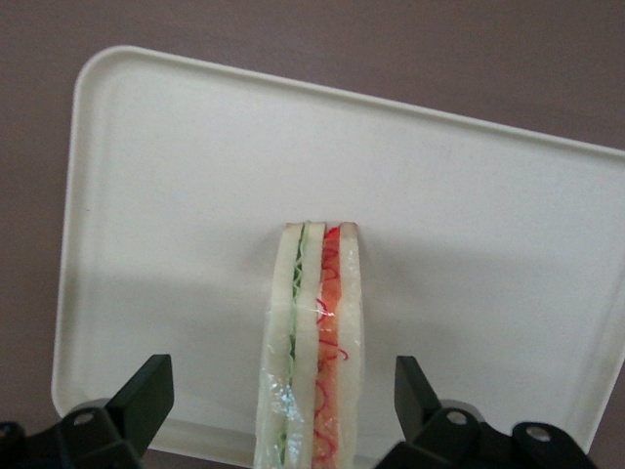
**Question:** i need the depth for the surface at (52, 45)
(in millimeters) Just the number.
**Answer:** 229

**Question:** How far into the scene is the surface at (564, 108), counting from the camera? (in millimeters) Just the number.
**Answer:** 231

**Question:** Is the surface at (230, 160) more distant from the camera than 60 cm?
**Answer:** No.

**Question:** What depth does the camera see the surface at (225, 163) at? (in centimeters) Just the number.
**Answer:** 24.0

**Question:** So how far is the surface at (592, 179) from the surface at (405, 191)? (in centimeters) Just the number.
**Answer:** 11.8

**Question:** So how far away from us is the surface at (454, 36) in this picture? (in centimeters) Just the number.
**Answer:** 22.5

